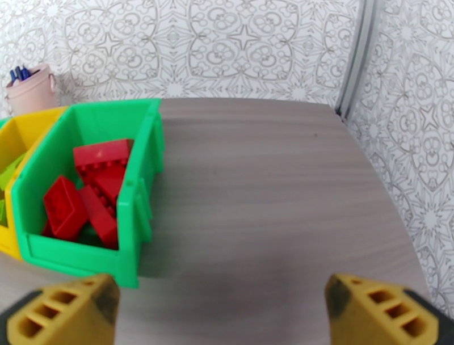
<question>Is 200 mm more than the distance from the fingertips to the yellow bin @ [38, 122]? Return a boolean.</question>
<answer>False</answer>
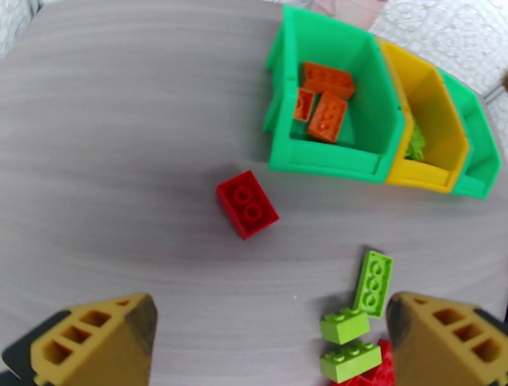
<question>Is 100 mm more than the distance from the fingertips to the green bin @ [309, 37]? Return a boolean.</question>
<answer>False</answer>
